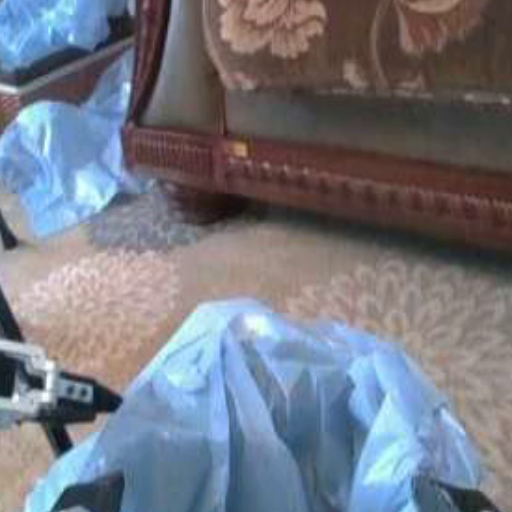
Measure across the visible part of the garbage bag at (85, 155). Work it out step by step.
True size ≈ 26.5 cm
Edge pixels: (56, 103), (111, 200)
Size in the image = √((111 − 56)² + (200 − 103)²) = 112 px
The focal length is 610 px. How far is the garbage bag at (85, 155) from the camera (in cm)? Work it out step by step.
Depth = focal length × true size / size in the image = 610 × 26.5 / 112 = 144.3 cm
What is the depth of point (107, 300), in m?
1.11
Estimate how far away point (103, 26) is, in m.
1.64
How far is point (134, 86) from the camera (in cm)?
118.6
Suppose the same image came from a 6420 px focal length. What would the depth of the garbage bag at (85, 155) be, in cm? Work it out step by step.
Depth = focal length × true size / size in the image = 6420 × 26.5 / 112 = 1519.0 cm
